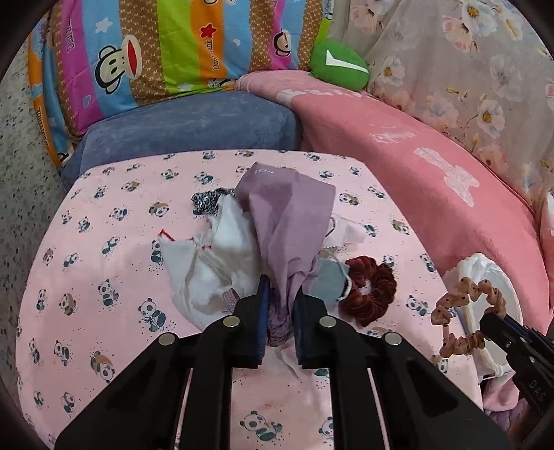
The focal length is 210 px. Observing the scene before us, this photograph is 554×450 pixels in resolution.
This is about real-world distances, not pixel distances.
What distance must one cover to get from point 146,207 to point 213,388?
301 millimetres

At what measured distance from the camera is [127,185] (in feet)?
0.982

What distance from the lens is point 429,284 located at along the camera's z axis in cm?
24.6

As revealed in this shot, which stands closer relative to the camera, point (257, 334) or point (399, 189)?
point (257, 334)

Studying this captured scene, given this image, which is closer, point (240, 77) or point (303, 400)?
point (303, 400)

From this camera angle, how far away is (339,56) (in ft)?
2.822

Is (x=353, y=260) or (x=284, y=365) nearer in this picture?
(x=284, y=365)

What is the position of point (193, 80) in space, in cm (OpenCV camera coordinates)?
(-35.9, -59.0, 65.8)

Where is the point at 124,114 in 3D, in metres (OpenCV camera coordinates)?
(-0.578, -0.413, 0.536)

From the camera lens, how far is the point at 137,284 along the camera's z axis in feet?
0.635

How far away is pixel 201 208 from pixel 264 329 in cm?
22.5

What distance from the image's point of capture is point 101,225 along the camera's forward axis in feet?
0.778

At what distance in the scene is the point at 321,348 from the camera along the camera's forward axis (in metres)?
0.068

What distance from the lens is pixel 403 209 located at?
463 mm

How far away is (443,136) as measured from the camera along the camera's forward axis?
2.392ft

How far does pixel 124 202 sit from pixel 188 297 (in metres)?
0.217

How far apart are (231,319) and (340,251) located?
0.210 metres
